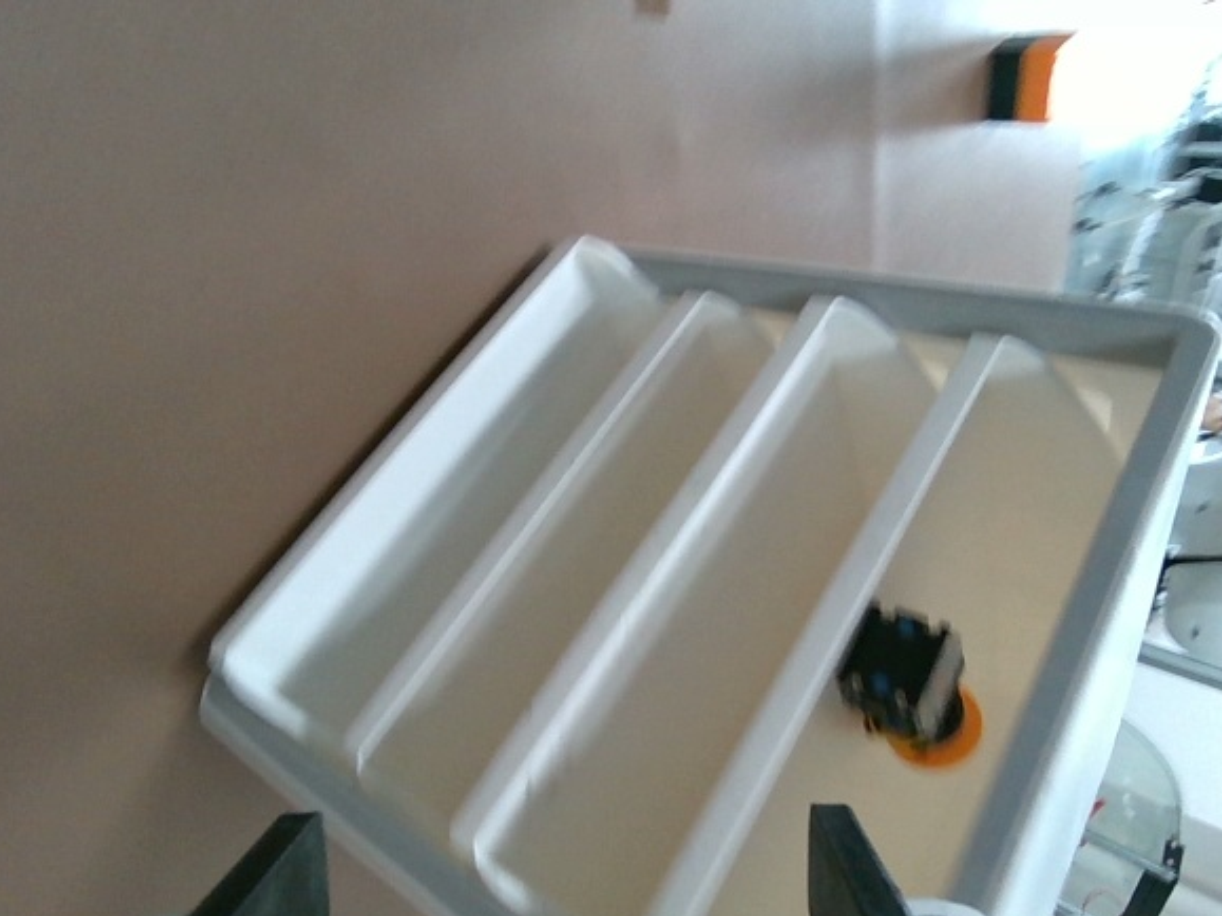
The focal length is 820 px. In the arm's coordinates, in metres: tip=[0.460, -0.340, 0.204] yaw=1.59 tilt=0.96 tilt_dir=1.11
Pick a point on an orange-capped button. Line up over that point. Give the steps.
Orange-capped button: pixel (963, 733)
Going straight down, the gripper lands at: (102, 530)
Gap right in the picture ≈ 0.181 m
Gap up in the picture ≈ -0.088 m
Picture right, in the arm's axes = (cos(yaw), sin(yaw)) = (cos(1.59), sin(1.59)) = (-0.019, 1.000)
Picture up, in the arm's axes = (-sin(yaw), cos(yaw)) = (-1.000, -0.019)
Move = gap right × picture right + gap up × picture up = 0.181 × (-0.019, 1.000) + (-0.088) × (-1.000, -0.019) = (0.085, 0.183) m
Target = tip + move = (0.460, -0.340) + (0.085, 0.183) = (0.545, -0.157) m
Distance to move = √(0.085² + 0.183²) = 0.202 m
Lined up to begin with (within 0.02 m)? 0.202 ≥ 0.02, so no
